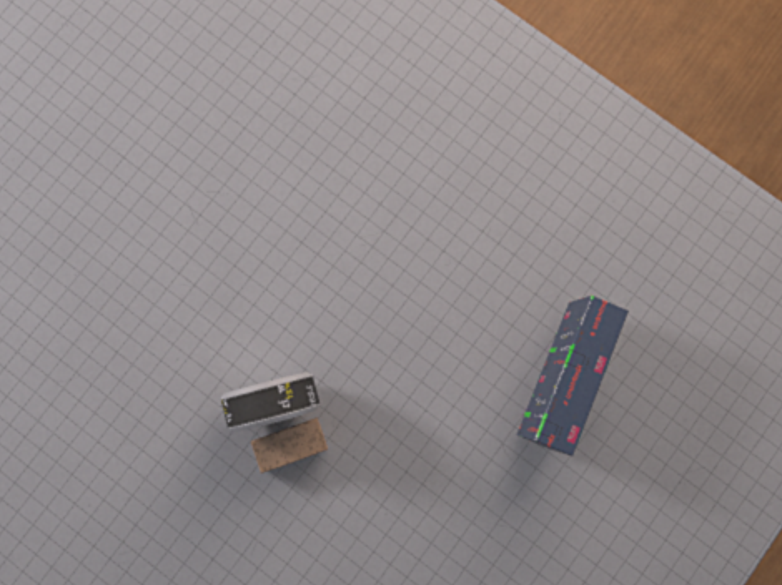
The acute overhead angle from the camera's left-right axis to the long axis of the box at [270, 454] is 20°.
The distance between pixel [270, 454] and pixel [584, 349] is 29.4 cm.
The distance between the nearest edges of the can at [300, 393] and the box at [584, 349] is 18.7 cm.
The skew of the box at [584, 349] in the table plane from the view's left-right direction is 67°.
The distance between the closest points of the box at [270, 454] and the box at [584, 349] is 17.8 cm.
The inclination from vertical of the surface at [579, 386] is 90°.
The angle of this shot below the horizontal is 82°.
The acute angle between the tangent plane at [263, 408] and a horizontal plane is 6°.
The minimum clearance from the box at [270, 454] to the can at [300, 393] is 0.8 cm.
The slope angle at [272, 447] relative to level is 1°.
